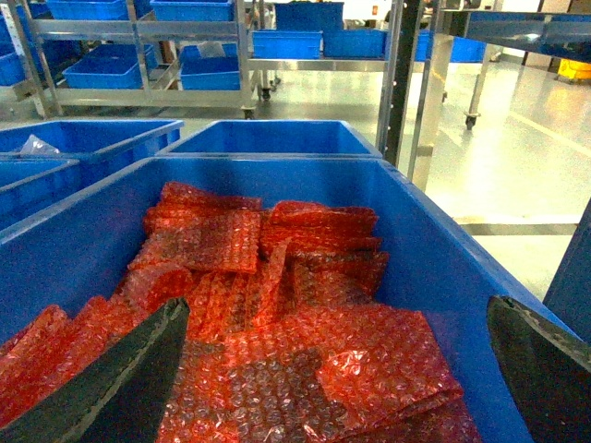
What's the along-axis gap between the gripper tips and the large blue bin @ 85,258, in inches? Answer in a sentence.
Moving straight along its axis, the tool tip reaches the level of the large blue bin @ 85,258 after 8 in.
Figure out whether the large blue bin @ 85,258 lies left or right of the hand. Tell me briefly.
The large blue bin @ 85,258 lies to the gripper's left.
